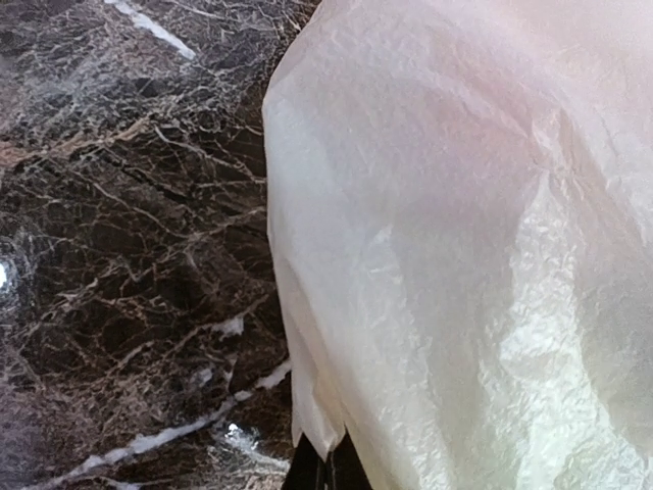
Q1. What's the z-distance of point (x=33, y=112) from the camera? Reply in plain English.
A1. Around 8.2 cm.

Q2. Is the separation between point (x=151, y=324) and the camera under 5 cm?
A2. No

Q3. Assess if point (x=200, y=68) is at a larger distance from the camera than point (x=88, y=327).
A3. Yes

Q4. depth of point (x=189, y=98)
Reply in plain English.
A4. Maybe 11.3 cm.

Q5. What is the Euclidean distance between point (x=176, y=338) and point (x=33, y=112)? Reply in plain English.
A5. It's about 9.0 cm.

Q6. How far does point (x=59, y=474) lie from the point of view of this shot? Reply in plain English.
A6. Maybe 7.5 cm.

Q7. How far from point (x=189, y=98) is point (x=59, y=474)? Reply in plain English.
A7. About 13.8 cm.

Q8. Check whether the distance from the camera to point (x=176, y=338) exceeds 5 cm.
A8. Yes

